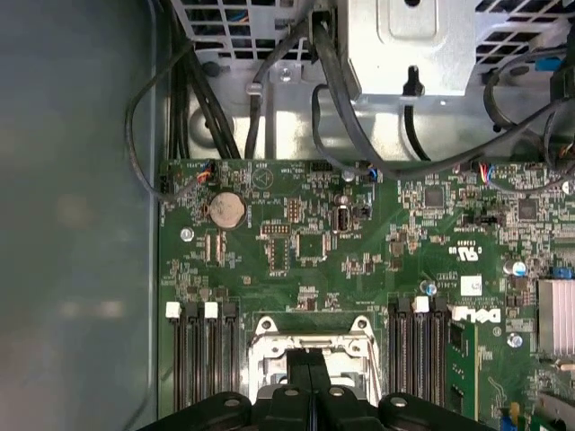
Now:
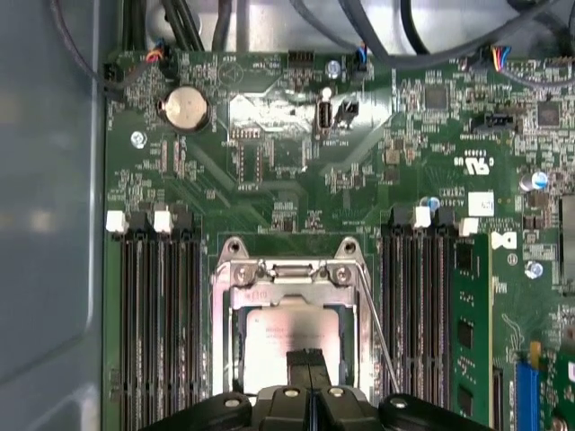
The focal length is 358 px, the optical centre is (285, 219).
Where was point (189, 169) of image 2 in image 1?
[228, 259]
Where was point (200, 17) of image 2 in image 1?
[234, 120]
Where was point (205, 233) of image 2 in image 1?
[242, 313]
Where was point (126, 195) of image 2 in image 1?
[176, 280]
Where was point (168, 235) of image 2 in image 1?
[215, 320]
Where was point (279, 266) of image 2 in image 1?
[305, 340]
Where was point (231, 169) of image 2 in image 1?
[263, 258]
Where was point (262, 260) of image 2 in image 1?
[290, 336]
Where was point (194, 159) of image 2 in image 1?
[233, 250]
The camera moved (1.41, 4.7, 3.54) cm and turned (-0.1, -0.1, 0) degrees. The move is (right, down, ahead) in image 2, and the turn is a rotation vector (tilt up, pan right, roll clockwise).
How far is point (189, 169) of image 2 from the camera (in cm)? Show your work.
Match in image 1: (228, 259)
Lens distortion: small
Without the rotation = (228, 259) rotated by (0.1, 0.1, 0) degrees = (229, 258)
Disparity in y = 258 - 169 = 89 px
Pixels from centre = 258 - 219 = 39 px
Depth = (focal length * move down - pixels from centre * move ahead) / disparity = (358 * 4.7 - 39 * 3.54) / 89 = (1682.6 - 138.06) / 89 = 1544.54 / 89 = 17.4 cm
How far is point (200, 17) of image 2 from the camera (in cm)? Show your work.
Match in image 1: (234, 120)
Lens distortion: small
Without the rotation = (234, 120) rotated by (0.1, 0.1, 0) degrees = (235, 119)
Disparity in y = 119 - 17 = 102 px
Pixels from centre = 119 - 219 = -100 px
Depth = (focal length * move down - pixels from centre * move ahead) / disparity = (358 * 4.7 - (-100) * 3.54) / 102 = (1682.6 - (-354)) / 102 = 2036.6 / 102 = 20.0 cm
